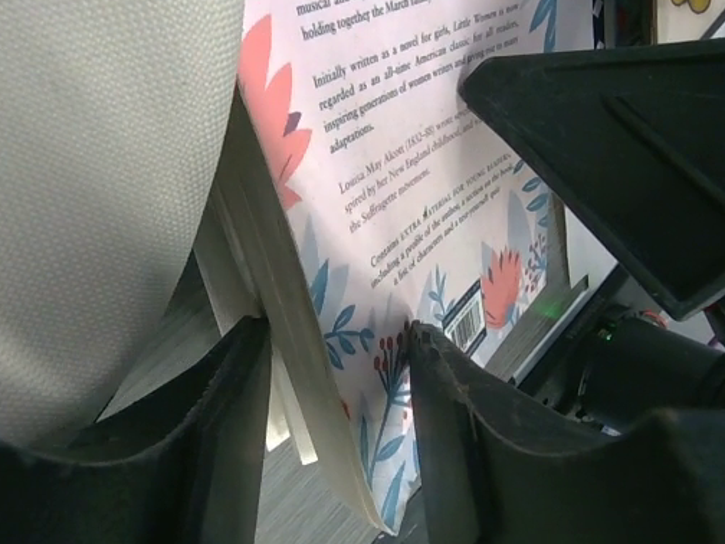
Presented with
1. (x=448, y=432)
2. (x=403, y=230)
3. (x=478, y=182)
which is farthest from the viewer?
(x=478, y=182)

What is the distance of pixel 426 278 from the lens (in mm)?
159

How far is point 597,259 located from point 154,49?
27.2 cm

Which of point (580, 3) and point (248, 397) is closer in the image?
point (248, 397)

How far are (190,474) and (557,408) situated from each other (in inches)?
11.27

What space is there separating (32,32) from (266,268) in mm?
69

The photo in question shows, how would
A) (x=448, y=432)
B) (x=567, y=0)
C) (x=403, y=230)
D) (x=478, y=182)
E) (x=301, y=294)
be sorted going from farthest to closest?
(x=567, y=0), (x=478, y=182), (x=403, y=230), (x=301, y=294), (x=448, y=432)

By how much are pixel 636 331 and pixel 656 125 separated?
7.84 inches

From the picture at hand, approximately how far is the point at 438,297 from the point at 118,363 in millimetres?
98

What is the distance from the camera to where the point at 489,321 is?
193mm

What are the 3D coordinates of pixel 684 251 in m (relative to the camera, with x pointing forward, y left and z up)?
(0.127, -0.072, 0.005)

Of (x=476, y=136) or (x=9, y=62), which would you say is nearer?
(x=9, y=62)

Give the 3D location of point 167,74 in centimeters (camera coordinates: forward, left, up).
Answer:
(7.6, 2.7, 2.7)

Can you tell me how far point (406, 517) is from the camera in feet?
0.85

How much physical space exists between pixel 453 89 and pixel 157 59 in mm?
93

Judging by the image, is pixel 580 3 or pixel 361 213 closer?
pixel 361 213

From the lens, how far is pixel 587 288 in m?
0.31

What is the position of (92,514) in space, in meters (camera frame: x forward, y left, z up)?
(0.047, 0.023, -0.020)

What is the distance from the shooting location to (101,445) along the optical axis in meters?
0.07

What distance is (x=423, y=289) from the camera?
158mm

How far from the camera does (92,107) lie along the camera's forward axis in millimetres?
71

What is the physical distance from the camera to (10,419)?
0.254 feet

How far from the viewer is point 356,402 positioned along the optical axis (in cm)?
14.1
